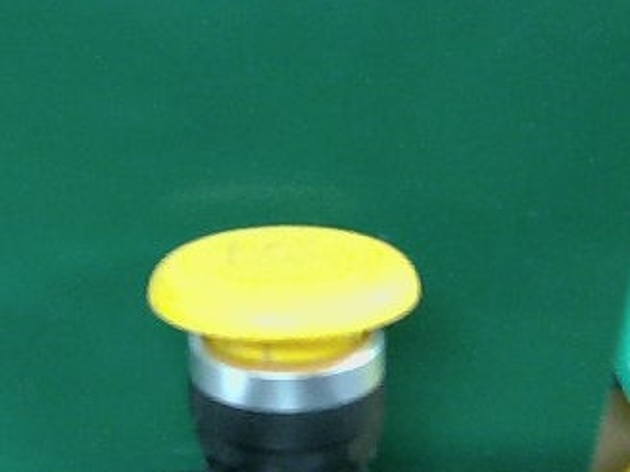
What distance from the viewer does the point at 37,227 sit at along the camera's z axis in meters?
0.15

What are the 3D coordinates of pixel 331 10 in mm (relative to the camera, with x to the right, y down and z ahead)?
(3, -38, 149)

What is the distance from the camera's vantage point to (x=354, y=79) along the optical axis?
152 mm

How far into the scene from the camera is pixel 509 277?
0.16m

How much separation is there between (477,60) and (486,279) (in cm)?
3.9

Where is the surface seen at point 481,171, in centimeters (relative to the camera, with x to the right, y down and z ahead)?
(2.9, -1.1, 15.9)

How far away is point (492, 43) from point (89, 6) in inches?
2.67

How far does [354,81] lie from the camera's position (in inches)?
5.99

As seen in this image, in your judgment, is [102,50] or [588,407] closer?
[102,50]

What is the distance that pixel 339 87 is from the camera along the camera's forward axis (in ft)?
0.50

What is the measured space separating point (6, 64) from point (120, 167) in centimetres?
2.5

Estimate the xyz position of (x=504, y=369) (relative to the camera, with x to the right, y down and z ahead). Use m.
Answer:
(0.034, 0.024, 0.168)

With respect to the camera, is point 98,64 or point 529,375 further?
point 529,375

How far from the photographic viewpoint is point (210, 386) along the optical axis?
123mm

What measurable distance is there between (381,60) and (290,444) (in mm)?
67

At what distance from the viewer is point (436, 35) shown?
0.15m

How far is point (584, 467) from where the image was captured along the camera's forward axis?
0.17 m

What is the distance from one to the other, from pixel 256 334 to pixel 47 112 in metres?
0.06

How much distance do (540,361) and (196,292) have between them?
0.07 meters

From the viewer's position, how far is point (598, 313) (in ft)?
0.55
